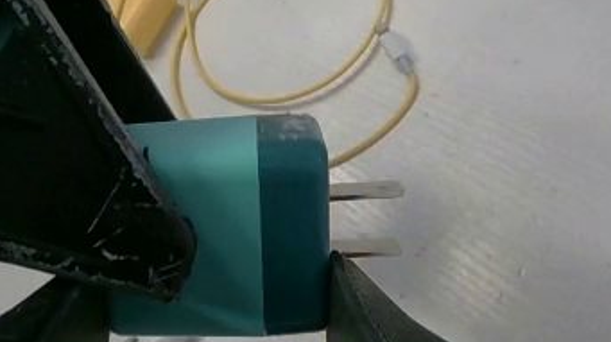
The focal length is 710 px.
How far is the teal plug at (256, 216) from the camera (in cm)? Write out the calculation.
True size ≈ 4.2 cm
Edges: (256, 117), (256, 333)
Size in pixels = 333 - 117 = 216 px
Depth = focal length · true size / size in pixels = 710 · 4.2 / 216 = 13.8 cm
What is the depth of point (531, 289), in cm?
29.6
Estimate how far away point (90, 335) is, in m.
0.124
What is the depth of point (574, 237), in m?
0.297
